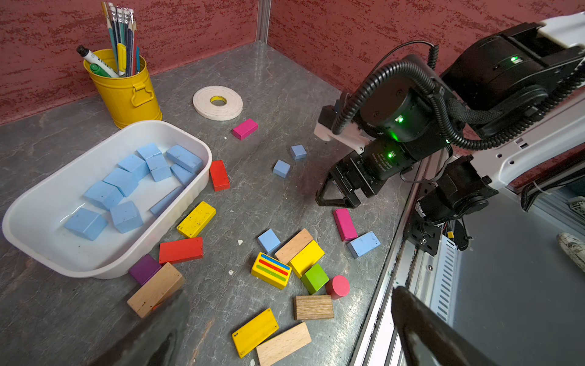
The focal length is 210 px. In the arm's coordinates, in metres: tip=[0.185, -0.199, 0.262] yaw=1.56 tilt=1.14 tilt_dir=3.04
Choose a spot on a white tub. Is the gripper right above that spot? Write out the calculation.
White tub: at (53, 187)
Spot straight below the gripper: (253, 333)
Error right in the picture ~ -0.301 m
Error up in the picture ~ 0.152 m
Picture right, in the arm's axes = (cos(yaw), sin(yaw)) = (cos(1.56), sin(1.56)) = (0.011, 1.000)
Picture up, in the arm's axes = (-sin(yaw), cos(yaw)) = (-1.000, 0.011)
Move = error right * picture right + error up * picture up = -0.301 * (0.011, 1.000) + 0.152 * (-1.000, 0.011) = (-0.155, -0.299) m
Target = tip + move = (0.185, -0.199) + (-0.155, -0.299) = (0.030, -0.498) m
Length of the move = sqrt((-0.155)**2 + (-0.299)**2) = 0.337 m
Lined up (within 0.02 m)? 0.337 >= 0.02, so no
